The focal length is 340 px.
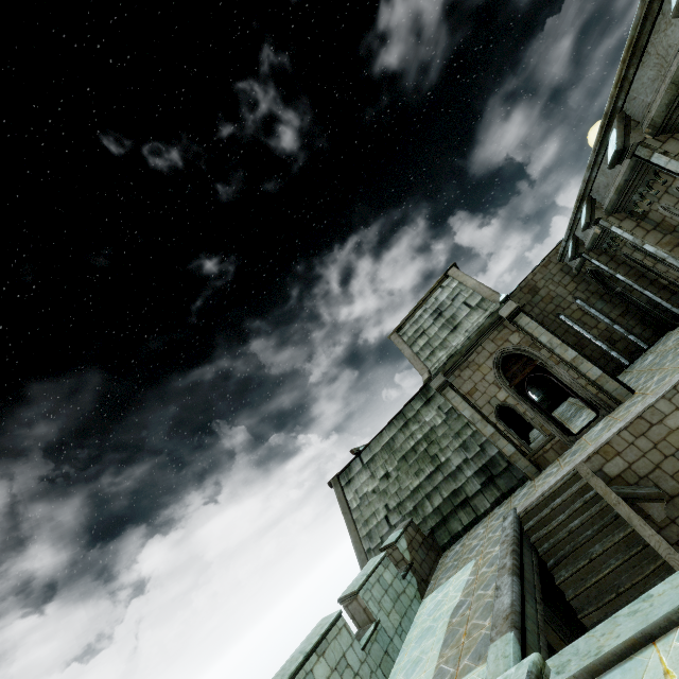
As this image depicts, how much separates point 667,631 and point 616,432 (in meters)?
7.20

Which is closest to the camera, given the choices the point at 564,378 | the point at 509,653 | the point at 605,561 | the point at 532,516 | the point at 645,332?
the point at 509,653

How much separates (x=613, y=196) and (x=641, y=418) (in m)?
6.06

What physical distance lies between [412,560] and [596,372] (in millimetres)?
8879

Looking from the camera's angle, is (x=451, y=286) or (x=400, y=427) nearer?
(x=451, y=286)

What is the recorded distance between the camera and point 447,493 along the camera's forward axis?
14266 millimetres

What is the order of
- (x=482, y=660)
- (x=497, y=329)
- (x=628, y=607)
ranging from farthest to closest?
(x=497, y=329), (x=482, y=660), (x=628, y=607)

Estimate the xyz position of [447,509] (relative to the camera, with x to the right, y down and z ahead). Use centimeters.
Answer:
(443, 700, 1396)

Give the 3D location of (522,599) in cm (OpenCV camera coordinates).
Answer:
(344, 490, 638)

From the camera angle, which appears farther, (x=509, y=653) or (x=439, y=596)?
(x=439, y=596)

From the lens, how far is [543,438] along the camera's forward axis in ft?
39.4

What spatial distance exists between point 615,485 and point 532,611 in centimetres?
474

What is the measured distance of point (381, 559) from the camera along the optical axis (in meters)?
10.6

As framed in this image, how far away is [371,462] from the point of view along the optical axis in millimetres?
18031

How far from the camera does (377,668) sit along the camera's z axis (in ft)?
25.2

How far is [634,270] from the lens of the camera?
12336 millimetres

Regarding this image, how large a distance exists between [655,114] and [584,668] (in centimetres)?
904

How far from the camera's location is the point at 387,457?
1738 centimetres

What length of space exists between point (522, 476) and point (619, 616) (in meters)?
9.48

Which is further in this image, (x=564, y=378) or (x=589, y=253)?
(x=589, y=253)

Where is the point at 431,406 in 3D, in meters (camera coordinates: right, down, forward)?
(4.54, 3.34, 16.81)

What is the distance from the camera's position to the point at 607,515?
27.7ft

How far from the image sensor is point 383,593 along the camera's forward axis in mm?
9609
